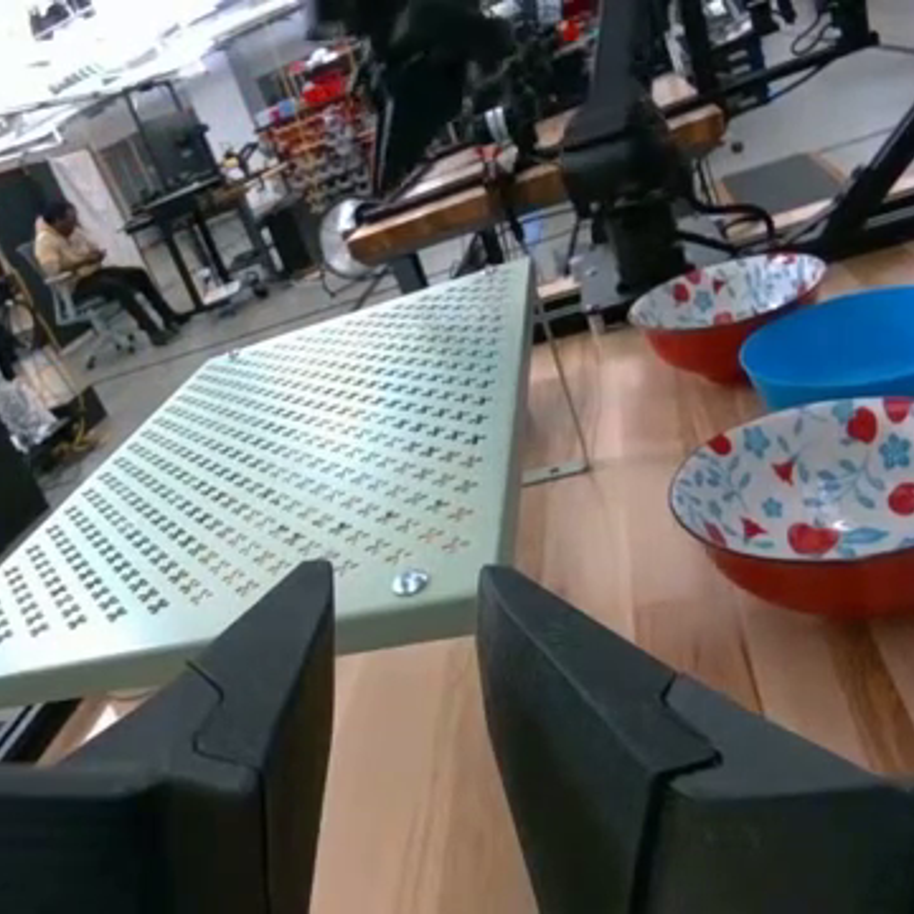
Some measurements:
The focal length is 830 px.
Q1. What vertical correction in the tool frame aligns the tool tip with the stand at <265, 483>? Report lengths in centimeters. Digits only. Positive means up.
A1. -6.0

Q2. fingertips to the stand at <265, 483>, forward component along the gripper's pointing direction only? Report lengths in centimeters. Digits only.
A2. 19.9

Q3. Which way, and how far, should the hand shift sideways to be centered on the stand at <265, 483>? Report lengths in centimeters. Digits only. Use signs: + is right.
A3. -4.2

